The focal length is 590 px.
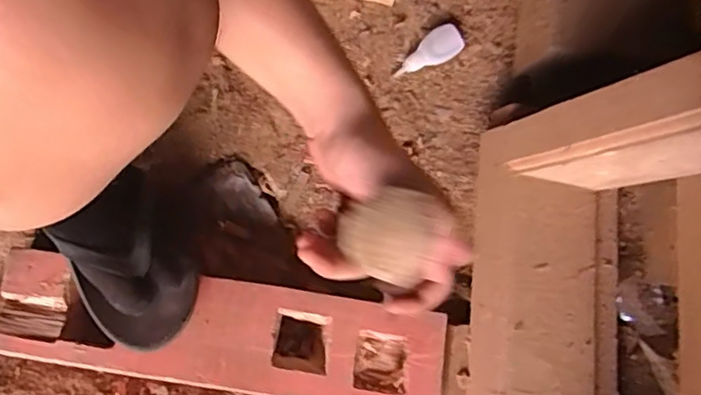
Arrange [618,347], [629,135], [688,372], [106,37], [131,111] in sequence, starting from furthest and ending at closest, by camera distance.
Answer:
[618,347], [688,372], [629,135], [131,111], [106,37]

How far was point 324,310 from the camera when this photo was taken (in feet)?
1.822

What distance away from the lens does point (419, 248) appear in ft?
1.003

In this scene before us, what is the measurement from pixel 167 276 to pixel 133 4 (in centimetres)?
38.9

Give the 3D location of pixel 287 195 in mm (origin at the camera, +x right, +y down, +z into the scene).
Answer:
(-68, -3, 612)

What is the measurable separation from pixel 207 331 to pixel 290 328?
0.082m

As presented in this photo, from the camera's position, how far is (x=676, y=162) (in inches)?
18.71

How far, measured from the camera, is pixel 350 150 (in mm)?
347

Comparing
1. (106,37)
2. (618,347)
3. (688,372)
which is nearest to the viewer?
(106,37)

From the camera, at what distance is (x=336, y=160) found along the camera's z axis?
357 millimetres

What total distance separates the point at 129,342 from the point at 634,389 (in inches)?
18.38

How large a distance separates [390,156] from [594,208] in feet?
1.069

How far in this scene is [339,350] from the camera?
552 millimetres

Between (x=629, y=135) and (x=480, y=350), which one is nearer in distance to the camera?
(x=629, y=135)

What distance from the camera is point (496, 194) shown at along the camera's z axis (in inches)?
22.60

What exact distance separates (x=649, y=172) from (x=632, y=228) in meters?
0.153

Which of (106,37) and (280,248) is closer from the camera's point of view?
(106,37)

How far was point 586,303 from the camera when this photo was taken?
57.5 cm

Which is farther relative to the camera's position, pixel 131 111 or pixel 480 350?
pixel 480 350

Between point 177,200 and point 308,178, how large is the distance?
0.136 metres

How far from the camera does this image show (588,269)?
1.905 feet

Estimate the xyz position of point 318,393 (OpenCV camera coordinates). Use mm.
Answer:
(-32, 176, 543)

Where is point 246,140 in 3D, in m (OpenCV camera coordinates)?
(-0.113, -0.061, 0.616)
